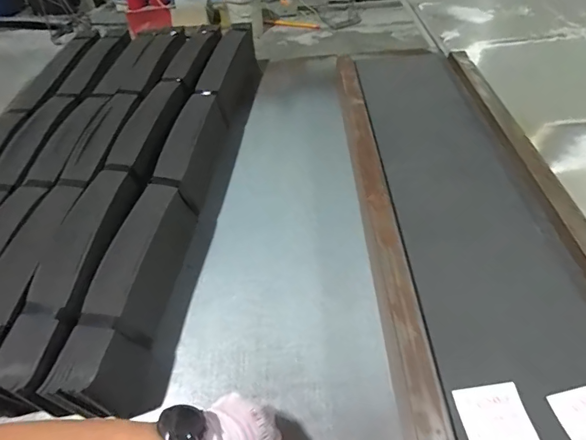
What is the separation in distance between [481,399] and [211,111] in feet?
2.320

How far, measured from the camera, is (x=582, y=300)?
0.521 meters

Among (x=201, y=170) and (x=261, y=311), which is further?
(x=201, y=170)

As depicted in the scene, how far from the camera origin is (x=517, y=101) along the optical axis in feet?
4.068

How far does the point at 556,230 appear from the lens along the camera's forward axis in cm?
58.2

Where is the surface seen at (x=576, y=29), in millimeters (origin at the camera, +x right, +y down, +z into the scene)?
(869, -583, 1147)

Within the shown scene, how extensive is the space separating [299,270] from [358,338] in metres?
0.157

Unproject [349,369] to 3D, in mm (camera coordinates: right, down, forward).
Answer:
(81, 212, 531)

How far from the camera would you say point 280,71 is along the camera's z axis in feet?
3.628

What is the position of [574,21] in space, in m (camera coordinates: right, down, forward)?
(0.885, -0.623, 1.175)

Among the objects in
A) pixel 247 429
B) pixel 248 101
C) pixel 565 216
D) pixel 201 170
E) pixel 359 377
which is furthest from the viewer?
pixel 248 101

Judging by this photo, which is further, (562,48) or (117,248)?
(562,48)

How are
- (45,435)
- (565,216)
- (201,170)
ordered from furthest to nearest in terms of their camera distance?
(201,170) → (565,216) → (45,435)

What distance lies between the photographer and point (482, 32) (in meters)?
1.417

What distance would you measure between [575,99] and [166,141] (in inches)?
50.88

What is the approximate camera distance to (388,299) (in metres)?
0.535

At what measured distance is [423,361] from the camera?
46.3cm

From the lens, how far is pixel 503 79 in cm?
119.1

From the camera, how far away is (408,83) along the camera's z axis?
2.848 ft

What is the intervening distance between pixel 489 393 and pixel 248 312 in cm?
35.4

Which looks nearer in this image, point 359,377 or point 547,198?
point 359,377

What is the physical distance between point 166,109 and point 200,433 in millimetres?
650

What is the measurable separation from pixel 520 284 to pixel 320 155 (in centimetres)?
44.7
